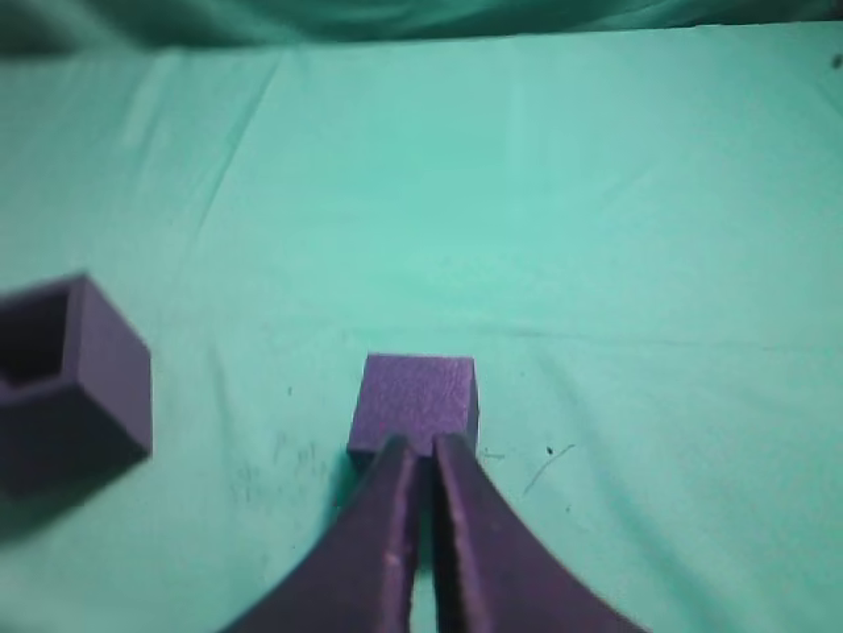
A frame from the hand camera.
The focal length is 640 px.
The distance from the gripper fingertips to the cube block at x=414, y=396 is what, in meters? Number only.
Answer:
0.197
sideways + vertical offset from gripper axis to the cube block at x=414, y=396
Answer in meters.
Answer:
right 0.001 and down 0.104
